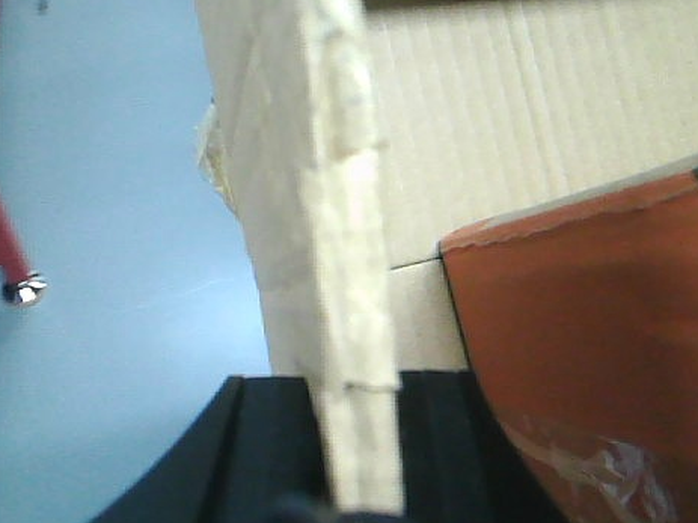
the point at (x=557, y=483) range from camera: 25.9 centimeters
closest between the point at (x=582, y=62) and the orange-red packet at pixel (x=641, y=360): the orange-red packet at pixel (x=641, y=360)
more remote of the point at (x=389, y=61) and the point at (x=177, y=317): the point at (x=177, y=317)
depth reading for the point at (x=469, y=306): 26.5 centimeters
